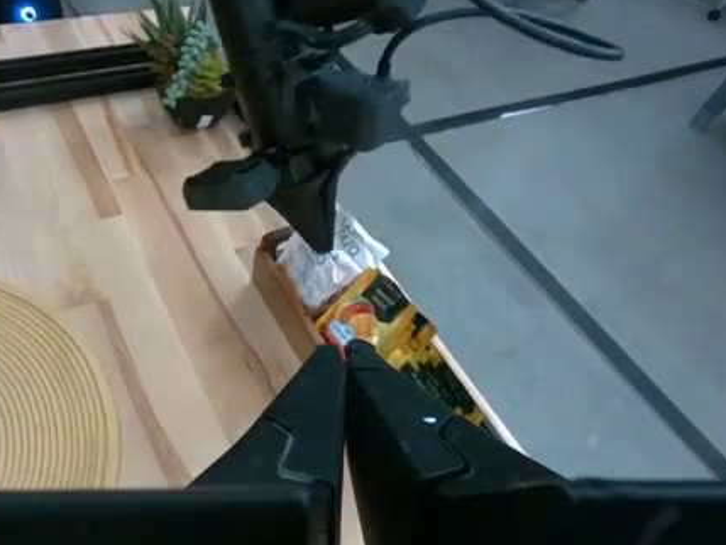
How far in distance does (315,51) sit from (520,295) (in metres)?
1.534

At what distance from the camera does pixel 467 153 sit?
2.198 meters

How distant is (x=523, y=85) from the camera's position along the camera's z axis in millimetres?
2619

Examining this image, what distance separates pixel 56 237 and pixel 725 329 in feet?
6.672

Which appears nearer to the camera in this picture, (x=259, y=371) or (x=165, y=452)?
(x=165, y=452)

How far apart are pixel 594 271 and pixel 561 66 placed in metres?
1.348

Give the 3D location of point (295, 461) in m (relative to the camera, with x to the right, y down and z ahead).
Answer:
(-0.008, 0.022, 0.062)

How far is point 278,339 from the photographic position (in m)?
0.497

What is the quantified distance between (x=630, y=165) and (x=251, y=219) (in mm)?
2216

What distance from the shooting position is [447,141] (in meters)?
2.218

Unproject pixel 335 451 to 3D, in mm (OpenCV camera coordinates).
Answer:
(-3, 21, 66)

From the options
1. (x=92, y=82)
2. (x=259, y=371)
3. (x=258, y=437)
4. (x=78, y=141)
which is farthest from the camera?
(x=92, y=82)

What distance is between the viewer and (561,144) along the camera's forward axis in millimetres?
2381

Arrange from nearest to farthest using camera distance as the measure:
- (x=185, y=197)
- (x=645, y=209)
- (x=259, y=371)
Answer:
(x=185, y=197) < (x=259, y=371) < (x=645, y=209)

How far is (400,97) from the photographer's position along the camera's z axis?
13.73 inches

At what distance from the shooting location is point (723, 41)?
3.441 meters

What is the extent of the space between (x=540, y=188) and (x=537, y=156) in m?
0.202

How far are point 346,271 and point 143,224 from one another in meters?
0.225

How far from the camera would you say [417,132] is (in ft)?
7.258

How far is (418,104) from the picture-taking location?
233.1 cm

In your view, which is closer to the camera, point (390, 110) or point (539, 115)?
point (390, 110)

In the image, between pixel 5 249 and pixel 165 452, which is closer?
pixel 165 452

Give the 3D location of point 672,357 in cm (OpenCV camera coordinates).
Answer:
(92.9, 25.9, 176.6)
